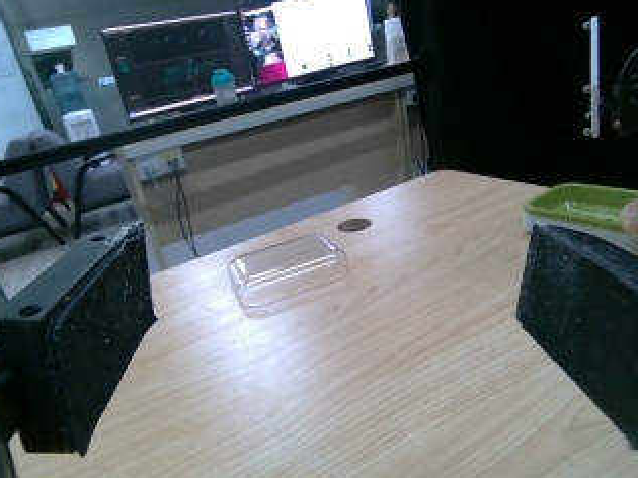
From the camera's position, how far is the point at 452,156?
4.266ft

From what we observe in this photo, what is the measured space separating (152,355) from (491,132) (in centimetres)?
113.4

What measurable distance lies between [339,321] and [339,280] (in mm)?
82

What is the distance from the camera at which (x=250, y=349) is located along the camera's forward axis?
1.375 feet

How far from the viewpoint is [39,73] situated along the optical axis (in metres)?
3.373

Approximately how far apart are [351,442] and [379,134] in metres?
1.491

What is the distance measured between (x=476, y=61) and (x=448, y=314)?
3.338 ft

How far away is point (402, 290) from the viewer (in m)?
0.464

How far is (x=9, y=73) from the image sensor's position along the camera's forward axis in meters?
3.302

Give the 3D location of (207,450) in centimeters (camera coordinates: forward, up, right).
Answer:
(31.5, -15.4, -8.1)

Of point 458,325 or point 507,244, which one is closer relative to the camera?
point 458,325

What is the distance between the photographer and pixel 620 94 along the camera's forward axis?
1.059ft

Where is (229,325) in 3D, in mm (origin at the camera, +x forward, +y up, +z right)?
(465, -92, -96)

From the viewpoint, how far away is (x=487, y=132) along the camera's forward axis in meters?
1.269

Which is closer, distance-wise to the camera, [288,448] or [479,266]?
[288,448]

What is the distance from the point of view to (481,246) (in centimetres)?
52.0

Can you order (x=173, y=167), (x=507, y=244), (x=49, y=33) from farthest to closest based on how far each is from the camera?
1. (x=49, y=33)
2. (x=173, y=167)
3. (x=507, y=244)

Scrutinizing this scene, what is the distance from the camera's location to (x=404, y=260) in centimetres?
52.5

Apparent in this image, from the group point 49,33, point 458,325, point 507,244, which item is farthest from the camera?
point 49,33

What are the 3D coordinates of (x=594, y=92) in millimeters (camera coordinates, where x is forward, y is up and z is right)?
(340, 110, 205)

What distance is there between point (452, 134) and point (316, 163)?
50.5 centimetres

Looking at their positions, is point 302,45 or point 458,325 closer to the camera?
point 458,325

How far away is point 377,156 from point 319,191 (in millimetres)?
270
